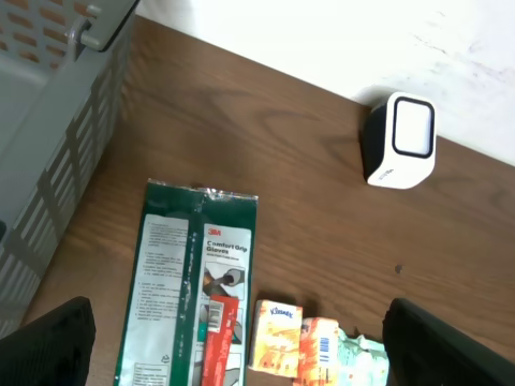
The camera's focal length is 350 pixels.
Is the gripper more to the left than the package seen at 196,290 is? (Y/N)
N
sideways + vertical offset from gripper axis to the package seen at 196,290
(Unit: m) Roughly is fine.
left: 0.04 metres, then down: 0.20 metres
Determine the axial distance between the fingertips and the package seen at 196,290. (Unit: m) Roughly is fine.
0.23 metres
